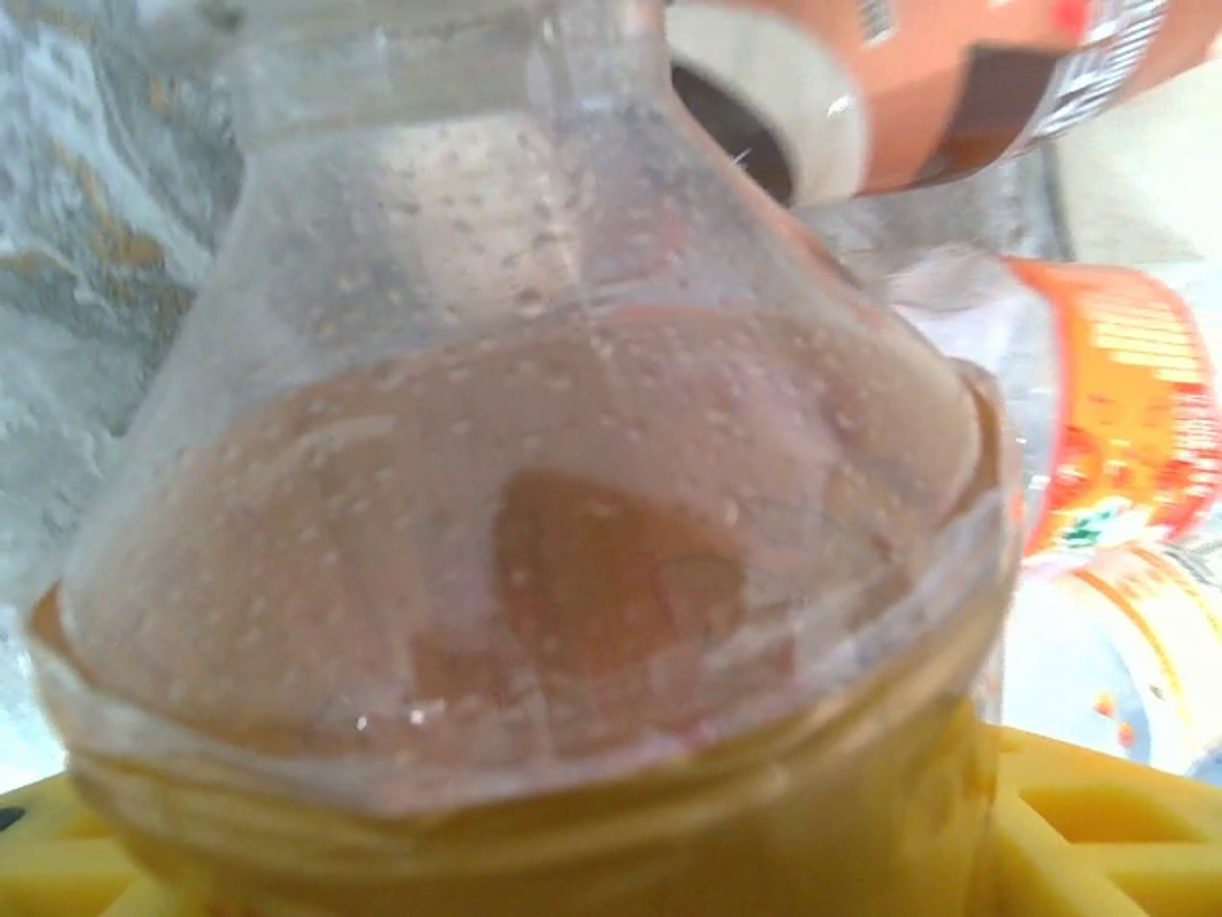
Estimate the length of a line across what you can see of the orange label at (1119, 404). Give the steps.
True size: about 5.1 cm
Edge pixels: (1110, 267), (1128, 540)
Size in pixels = sqrt((1128 - 1110)^2 + (540 - 267)^2) = 274 px
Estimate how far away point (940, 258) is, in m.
0.127
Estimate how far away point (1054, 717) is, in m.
0.128
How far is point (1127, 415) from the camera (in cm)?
12.4
